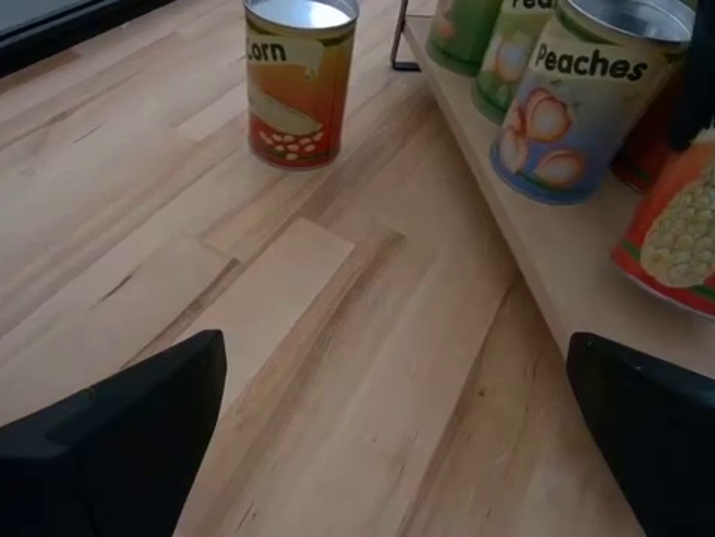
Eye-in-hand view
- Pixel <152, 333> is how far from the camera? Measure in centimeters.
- About 24.7 cm.
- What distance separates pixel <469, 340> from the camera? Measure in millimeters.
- About 272 mm.
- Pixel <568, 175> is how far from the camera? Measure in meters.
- About 0.268 m.
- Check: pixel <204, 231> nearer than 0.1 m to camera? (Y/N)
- N.
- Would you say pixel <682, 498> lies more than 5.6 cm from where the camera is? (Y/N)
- Y.
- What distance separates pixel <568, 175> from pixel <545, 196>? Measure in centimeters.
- About 1.7 cm.
